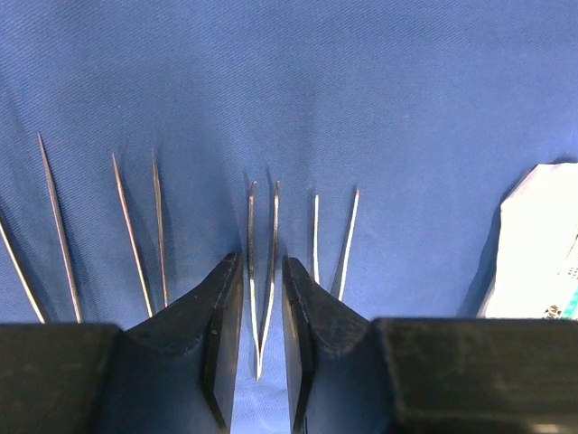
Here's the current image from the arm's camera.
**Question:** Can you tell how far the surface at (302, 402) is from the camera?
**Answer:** 70 mm

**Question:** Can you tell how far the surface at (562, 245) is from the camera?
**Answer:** 180 mm

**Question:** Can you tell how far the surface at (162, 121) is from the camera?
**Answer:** 115 mm

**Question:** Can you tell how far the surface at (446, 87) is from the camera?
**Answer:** 134 mm

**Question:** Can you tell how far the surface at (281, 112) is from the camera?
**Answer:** 123 mm

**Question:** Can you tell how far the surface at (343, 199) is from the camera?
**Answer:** 145 mm

